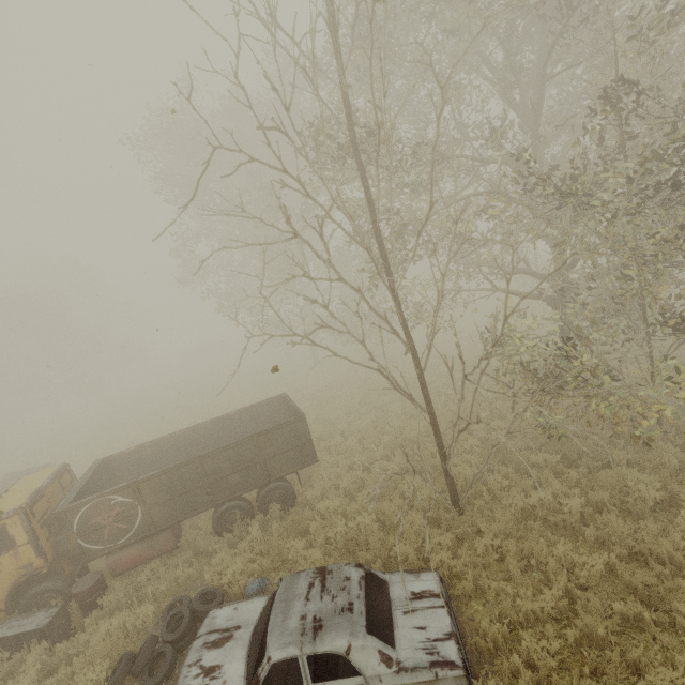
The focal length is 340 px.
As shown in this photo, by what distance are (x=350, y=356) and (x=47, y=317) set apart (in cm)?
2490

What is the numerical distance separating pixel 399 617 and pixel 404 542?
1768mm

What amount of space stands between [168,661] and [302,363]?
19.6m

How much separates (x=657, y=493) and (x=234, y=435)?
10.8 meters

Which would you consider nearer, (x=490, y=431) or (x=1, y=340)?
(x=490, y=431)

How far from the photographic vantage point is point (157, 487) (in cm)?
835

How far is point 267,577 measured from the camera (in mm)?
7062

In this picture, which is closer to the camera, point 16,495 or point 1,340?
point 16,495

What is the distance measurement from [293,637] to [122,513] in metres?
5.63

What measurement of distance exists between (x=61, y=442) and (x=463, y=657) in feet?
86.7

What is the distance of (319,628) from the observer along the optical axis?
480 centimetres

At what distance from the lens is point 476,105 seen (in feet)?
32.9

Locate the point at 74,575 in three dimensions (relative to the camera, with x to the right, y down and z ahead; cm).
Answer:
(-682, 592, 871)

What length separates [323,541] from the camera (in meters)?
8.05

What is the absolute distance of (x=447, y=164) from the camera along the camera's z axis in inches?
395

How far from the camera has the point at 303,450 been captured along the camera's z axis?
9.58 m

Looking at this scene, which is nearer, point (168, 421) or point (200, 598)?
point (200, 598)

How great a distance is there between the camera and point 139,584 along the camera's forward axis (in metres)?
8.01

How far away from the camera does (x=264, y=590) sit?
22.2 ft

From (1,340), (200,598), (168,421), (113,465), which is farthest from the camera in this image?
(1,340)

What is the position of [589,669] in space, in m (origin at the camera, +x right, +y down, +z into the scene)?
(3.37, 4.47, 4.68)

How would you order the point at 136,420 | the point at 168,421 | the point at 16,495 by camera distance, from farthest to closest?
the point at 136,420, the point at 168,421, the point at 16,495
